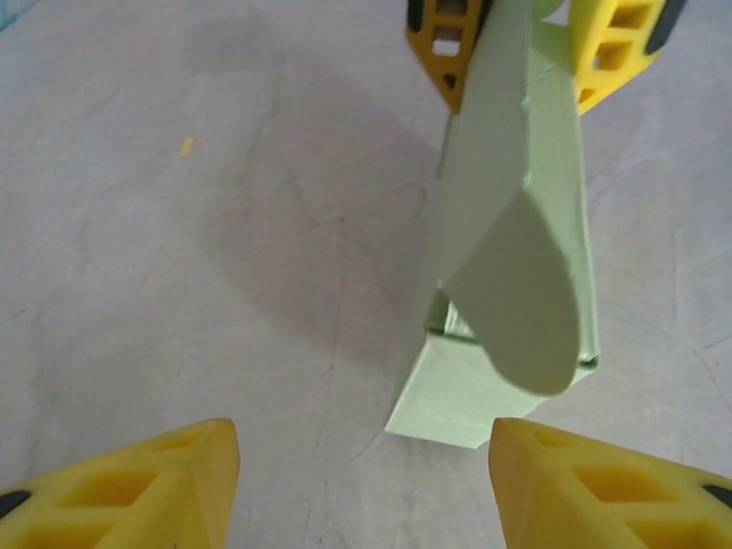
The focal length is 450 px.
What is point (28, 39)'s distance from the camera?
17.42 inches

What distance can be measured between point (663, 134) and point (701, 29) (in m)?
0.13

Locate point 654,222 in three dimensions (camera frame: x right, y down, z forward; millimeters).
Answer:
(169, -31, 255)

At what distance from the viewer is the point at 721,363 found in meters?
0.21

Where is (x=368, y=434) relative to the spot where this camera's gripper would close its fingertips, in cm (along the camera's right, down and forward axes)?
(0.4, 3.8, 11.5)

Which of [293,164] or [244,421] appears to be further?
[293,164]

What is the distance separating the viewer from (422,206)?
0.28 metres

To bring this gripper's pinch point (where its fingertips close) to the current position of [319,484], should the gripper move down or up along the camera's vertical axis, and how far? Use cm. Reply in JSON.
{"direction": "down", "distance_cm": 5.7}

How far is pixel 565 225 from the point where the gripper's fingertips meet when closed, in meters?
0.08

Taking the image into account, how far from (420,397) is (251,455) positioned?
0.334ft

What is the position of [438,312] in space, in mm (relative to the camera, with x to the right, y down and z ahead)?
(20, 9, 112)

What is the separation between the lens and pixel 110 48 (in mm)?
419

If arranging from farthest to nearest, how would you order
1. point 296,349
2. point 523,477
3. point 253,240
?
point 253,240, point 296,349, point 523,477

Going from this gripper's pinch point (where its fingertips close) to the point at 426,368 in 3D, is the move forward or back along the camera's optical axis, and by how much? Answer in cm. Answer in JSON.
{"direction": "forward", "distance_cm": 3.5}

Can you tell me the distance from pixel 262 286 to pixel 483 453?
0.475ft

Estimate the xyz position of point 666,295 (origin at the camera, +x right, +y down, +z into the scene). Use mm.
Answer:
(159, 10, 230)

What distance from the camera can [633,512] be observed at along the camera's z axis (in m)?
0.06

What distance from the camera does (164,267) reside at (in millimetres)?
272

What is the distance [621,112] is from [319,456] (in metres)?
0.29

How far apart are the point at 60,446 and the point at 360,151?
0.24 m

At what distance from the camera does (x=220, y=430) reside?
85 millimetres

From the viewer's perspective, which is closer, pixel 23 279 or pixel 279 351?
pixel 279 351

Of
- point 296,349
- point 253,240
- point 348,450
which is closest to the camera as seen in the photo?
point 348,450

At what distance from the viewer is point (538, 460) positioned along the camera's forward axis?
0.236ft

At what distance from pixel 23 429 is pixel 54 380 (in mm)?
26

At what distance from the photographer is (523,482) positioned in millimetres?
78

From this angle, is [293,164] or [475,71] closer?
[475,71]
